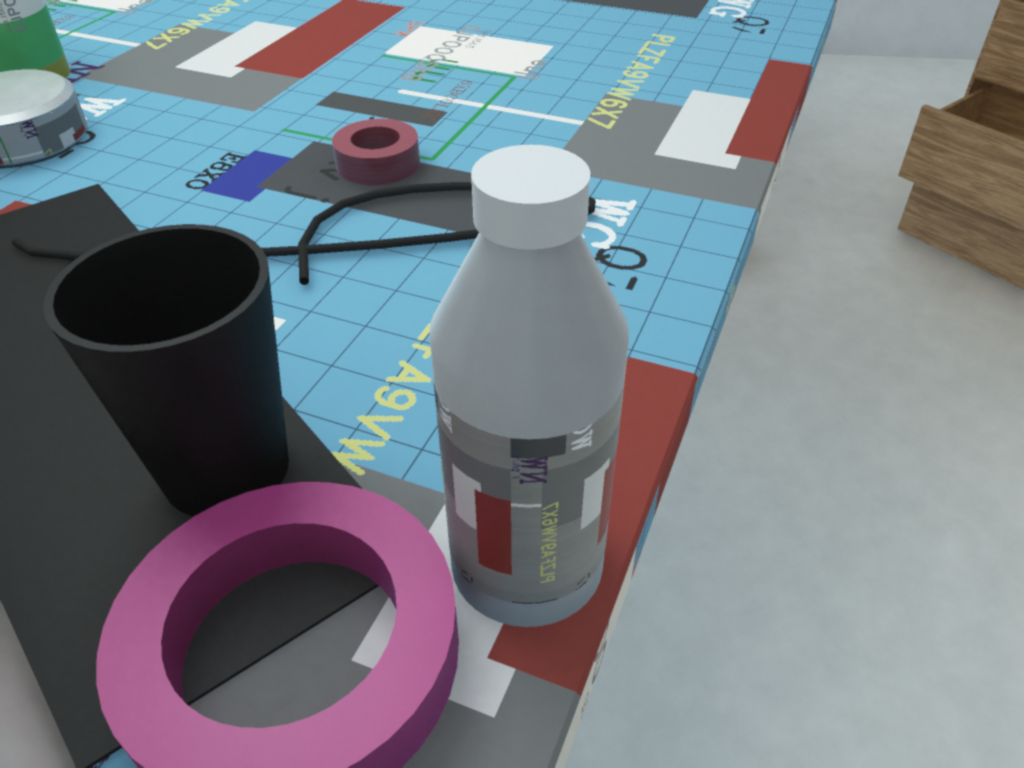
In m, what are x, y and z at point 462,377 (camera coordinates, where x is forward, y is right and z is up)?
(0.228, -0.014, 0.002)

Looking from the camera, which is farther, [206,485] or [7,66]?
[7,66]

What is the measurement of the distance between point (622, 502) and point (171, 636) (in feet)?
0.57

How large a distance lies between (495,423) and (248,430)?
0.397ft

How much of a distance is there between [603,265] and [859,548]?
96.4 centimetres

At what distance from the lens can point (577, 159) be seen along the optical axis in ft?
0.70

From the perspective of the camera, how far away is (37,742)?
0.741 feet

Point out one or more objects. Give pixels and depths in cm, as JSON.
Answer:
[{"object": "bottle", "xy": [528, 392], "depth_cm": 22.2}]

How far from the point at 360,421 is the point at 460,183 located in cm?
20.5

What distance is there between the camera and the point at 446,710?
278mm

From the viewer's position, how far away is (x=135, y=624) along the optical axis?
273 millimetres

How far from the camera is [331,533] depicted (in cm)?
30.5

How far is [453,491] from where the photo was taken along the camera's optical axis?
0.27m

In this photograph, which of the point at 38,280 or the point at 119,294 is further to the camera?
the point at 38,280

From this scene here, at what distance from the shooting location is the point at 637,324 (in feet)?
1.40

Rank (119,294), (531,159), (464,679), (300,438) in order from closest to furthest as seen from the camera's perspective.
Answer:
(531,159), (464,679), (119,294), (300,438)

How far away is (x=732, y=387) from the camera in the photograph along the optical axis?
4.949ft

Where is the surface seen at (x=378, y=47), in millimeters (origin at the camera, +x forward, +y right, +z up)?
(703, -113, 284)
